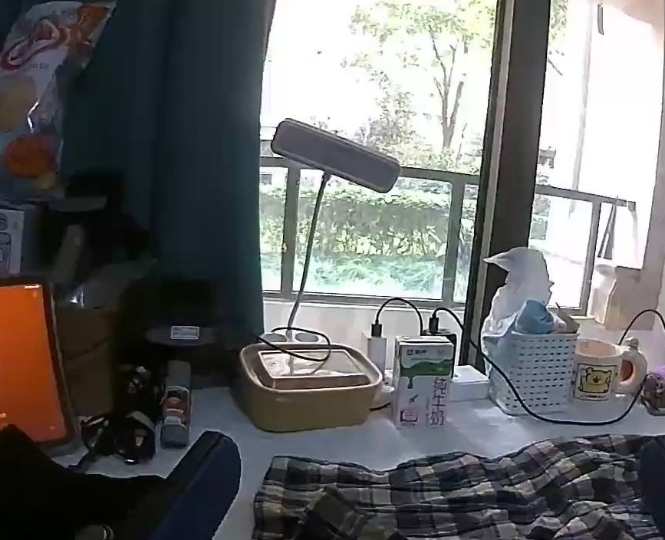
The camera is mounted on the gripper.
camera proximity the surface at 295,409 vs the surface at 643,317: the surface at 295,409
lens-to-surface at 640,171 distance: 6.7 feet
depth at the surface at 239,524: 1.1 feet
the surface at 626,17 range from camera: 6.2 feet
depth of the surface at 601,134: 6.8 feet
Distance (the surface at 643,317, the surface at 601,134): 3.3 feet
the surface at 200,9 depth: 1.6 feet
